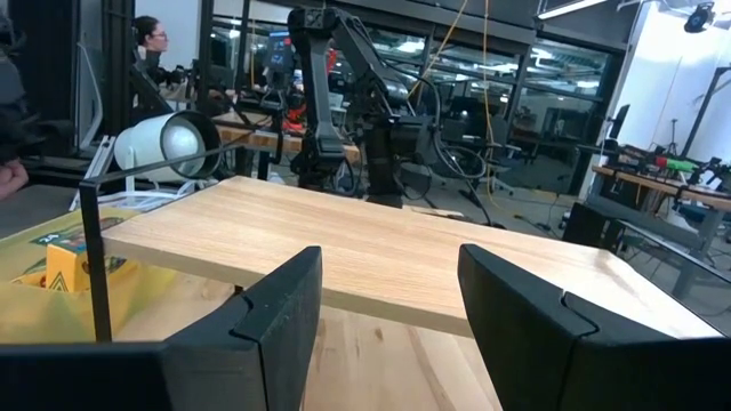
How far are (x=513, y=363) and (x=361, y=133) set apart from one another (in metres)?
0.568

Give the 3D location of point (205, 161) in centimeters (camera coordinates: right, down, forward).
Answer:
(-26.2, -7.2, 61.9)

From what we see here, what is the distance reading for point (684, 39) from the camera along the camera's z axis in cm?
340.2

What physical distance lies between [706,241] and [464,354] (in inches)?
118.19

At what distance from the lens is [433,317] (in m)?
0.212

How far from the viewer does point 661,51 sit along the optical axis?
3492 millimetres

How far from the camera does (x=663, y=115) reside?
348.7 centimetres

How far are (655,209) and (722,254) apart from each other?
516 millimetres

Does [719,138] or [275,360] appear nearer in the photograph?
[275,360]

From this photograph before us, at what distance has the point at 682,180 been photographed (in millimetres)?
2907

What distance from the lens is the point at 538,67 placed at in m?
4.225

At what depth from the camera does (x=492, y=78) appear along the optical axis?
4306mm

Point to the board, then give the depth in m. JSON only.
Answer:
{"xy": [377, 257], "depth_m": 0.272}

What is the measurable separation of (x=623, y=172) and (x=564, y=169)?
1.225 m

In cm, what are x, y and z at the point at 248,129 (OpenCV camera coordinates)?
(-56.2, -37.0, 183.7)

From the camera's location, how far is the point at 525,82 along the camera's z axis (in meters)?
4.274

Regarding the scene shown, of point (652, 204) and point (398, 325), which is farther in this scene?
point (652, 204)

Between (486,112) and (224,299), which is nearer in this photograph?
(224,299)
